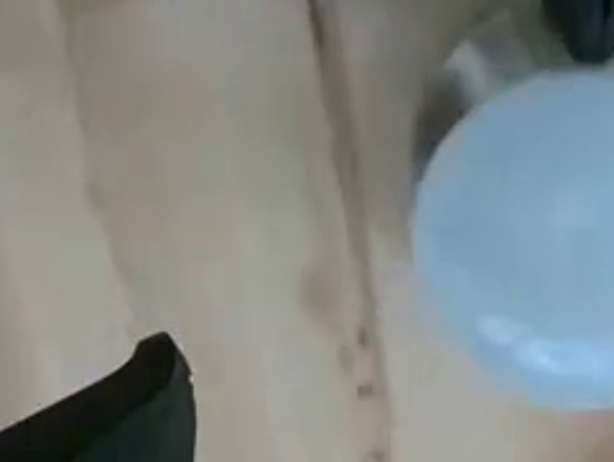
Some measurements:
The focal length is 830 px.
The distance between the lens and the surface at (171, 14) is 29cm.
In camera coordinates, the surface at (182, 391) has a depth of 10cm.
The depth of the surface at (197, 192) is 31cm.
A straight line from the surface at (182, 391) to the surface at (182, 113) would be 21cm long.
The depth of the surface at (182, 113) is 30cm.
